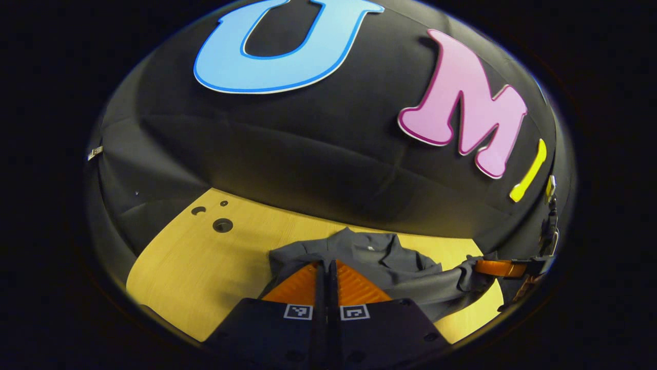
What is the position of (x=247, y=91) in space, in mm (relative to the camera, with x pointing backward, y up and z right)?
(-199, 179, -131)

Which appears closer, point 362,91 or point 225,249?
point 362,91

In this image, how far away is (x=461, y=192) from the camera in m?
0.301

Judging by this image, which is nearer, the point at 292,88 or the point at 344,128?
the point at 292,88

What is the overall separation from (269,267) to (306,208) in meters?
0.188

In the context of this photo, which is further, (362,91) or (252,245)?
(252,245)

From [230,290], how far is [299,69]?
436mm

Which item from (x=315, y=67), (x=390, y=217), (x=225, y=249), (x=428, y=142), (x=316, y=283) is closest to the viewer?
(x=316, y=283)

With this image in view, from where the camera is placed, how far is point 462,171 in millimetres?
268

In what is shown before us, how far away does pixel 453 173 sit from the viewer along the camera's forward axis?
0.903 feet

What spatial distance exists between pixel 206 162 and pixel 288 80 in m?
0.294

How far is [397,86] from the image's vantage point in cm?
19.1

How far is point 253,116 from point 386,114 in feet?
0.725

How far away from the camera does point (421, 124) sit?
8.81 inches

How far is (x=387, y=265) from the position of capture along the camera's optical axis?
348 millimetres

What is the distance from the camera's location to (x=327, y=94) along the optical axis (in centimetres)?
21.2

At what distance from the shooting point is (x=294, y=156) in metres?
0.295

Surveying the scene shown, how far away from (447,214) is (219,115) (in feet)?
1.954

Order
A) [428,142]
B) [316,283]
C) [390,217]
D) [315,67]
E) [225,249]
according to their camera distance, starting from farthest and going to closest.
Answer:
[390,217], [225,249], [428,142], [315,67], [316,283]

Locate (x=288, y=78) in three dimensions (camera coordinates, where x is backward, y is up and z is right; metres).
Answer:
(-0.191, 0.188, -0.061)

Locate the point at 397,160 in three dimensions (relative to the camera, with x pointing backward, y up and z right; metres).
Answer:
(-0.278, 0.058, 0.126)

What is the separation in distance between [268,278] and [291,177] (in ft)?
0.791

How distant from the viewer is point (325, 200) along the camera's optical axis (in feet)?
1.226
